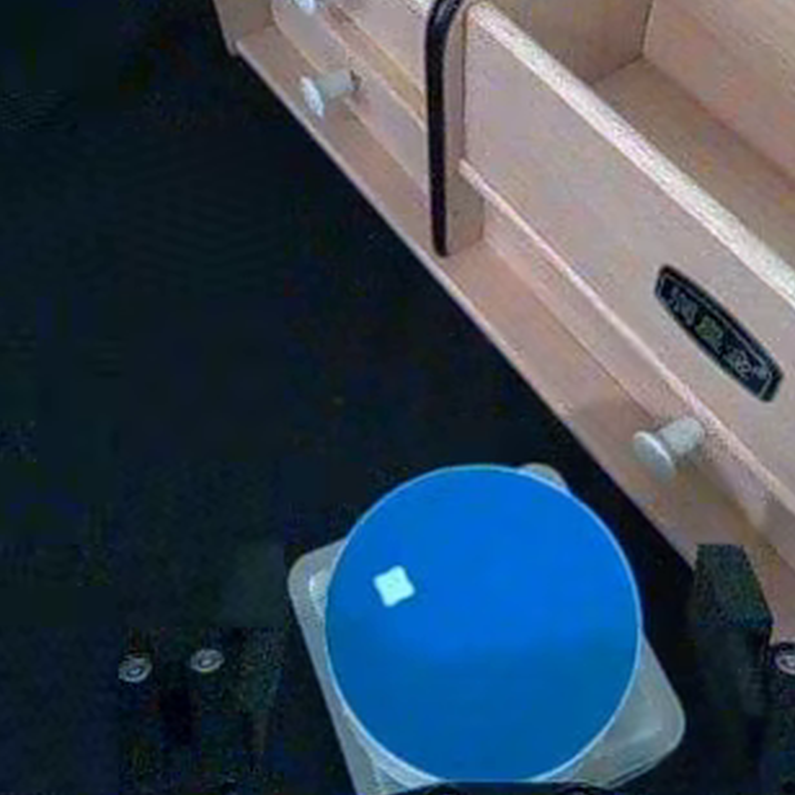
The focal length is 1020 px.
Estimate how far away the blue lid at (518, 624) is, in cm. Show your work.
Physical size: about 5.2 cm
Edge pixels: (329, 624), (638, 624)
Size in the image = 638 - 329 = 309 px
Depth = focal length * physical size / size in the image = 1020 * 5.2 / 309 = 17.2 cm
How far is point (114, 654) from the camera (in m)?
0.220
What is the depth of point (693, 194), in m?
0.177
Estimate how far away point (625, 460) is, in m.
0.239
